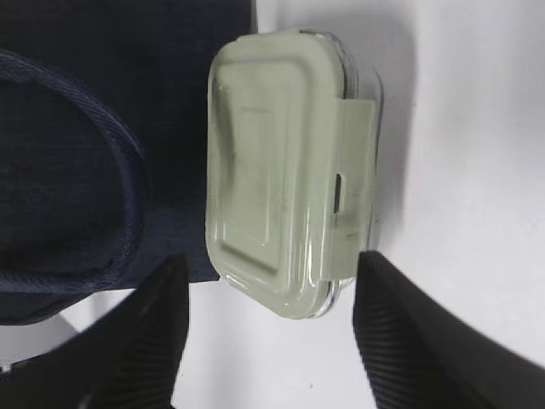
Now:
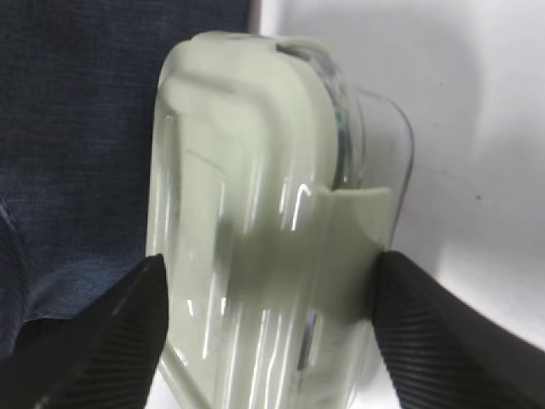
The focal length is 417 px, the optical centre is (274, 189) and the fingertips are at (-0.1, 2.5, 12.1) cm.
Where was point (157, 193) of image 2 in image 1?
[215, 147]
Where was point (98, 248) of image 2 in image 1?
[167, 201]
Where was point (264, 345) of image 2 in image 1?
[311, 199]
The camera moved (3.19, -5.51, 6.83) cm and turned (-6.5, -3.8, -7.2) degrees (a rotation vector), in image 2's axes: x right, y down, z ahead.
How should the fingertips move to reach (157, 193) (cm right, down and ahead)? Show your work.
Match in image 1: (215, 147)
Lens distortion: small
With the camera's turn undone = (215, 147) rotated by (6.5, 3.8, 7.2) degrees = (251, 94)
Shift in y = 94 - 193 = -99 px
Pixels from centre = 94 - 189 = -95 px
Depth = (focal length * move down - pixels from centre * move ahead) / shift = (417 * (-5.51) - (-95) * 6.83) / (-99) = (-2297.67 - (-648.85)) / (-99) = -1648.82 / (-99) = 16.7 cm
Right of the camera = (x - centre x) * depth / focal length = (157 - 274) * 16.7 / 417 = -4.7 cm
Down from the camera = (y - centre y) * depth / focal length = (193 - 189) * 16.7 / 417 = 0.2 cm
Offset = (right, down, depth) - fingertips = (-4.7, 0.2, 16.7) - (-0.1, 2.5, 12.1) = (-4.6, -2.3, 4.6) cm
Between the fingers? no
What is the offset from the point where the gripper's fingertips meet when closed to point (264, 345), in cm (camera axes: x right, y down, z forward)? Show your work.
Match in image 1: (311, 199)
Lens distortion: small
With the camera's turn undone = (311, 199) rotated by (6.5, 3.8, 7.2) degrees = (341, 158)
Shift in y = 158 - 345 = -187 px
Pixels from centre = 158 - 189 = -31 px
Depth = (focal length * move down - pixels from centre * move ahead) / shift = (417 * (-5.51) - (-31) * 6.83) / (-187) = (-2297.67 - (-211.73)) / (-187) = -2085.94 / (-187) = 11.2 cm
Right of the camera = (x - centre x) * depth / focal length = (264 - 274) * 11.2 / 417 = -0.3 cm
Down from the camera = (y - centre y) * depth / focal length = (345 - 189) * 11.2 / 417 = 4.2 cm
Offset = (right, down, depth) - fingertips = (-0.3, 4.2, 11.2) - (-0.1, 2.5, 12.1) = (-0.2, 1.7, -0.9) cm
Between the fingers? maybe
